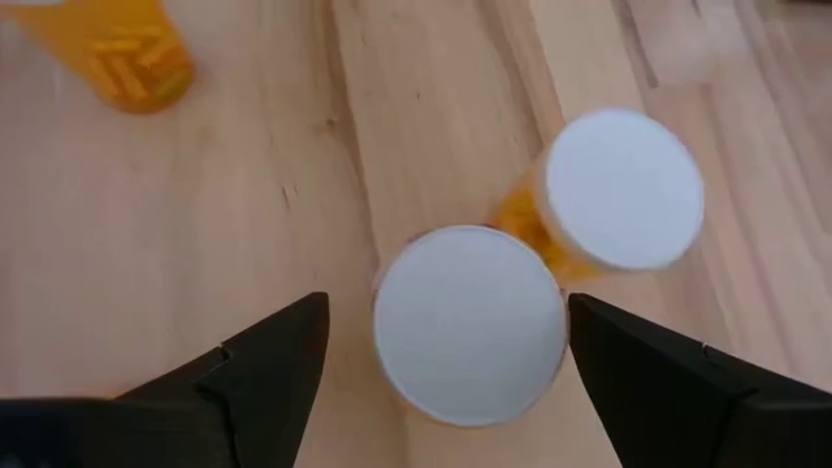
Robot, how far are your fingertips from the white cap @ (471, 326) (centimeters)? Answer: Looks like 1.5 centimeters.
